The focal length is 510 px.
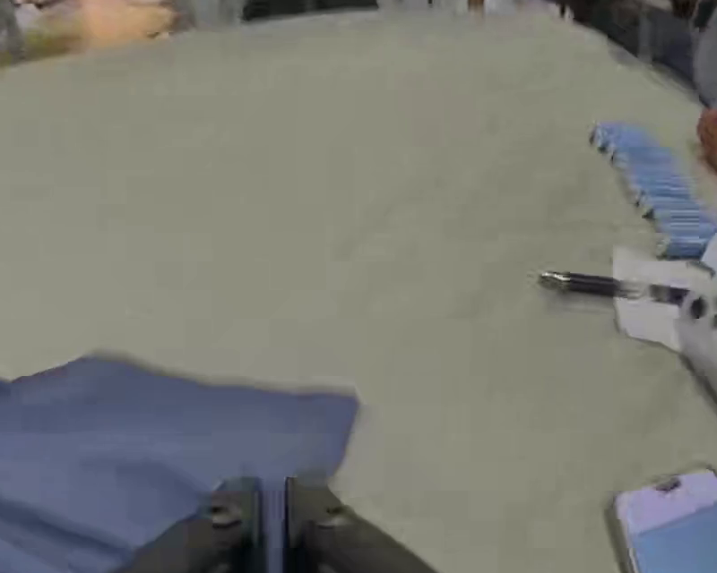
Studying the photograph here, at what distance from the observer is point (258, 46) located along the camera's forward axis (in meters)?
0.741

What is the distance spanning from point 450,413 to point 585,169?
0.304 metres

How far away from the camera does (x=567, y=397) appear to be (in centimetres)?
27.7

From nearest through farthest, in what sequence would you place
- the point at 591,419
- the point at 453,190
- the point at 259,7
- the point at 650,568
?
the point at 650,568 < the point at 591,419 < the point at 453,190 < the point at 259,7

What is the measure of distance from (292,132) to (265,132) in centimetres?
2.8

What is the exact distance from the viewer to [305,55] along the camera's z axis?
69.8 centimetres

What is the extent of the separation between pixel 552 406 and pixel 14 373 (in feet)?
1.086

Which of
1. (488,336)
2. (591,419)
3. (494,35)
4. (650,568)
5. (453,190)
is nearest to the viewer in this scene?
(650,568)

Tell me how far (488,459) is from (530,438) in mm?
27

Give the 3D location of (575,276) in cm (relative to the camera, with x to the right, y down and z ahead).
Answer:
(15.1, -0.6, 33.6)

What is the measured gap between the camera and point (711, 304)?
28.9 centimetres

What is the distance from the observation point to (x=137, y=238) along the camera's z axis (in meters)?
0.378

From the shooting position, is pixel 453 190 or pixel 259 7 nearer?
pixel 453 190

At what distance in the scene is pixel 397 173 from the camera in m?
0.443

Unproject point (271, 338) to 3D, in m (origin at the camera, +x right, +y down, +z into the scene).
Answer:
(-0.053, 0.032, 0.307)

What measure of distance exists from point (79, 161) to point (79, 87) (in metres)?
0.280

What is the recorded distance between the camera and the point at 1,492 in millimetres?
187

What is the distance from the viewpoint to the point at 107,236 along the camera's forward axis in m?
0.380

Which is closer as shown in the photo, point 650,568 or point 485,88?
point 650,568

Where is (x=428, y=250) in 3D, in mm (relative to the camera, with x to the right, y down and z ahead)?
(51, -26, 367)

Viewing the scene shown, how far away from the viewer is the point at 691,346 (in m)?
0.292

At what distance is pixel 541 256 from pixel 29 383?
0.359m

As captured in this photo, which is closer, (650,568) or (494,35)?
(650,568)
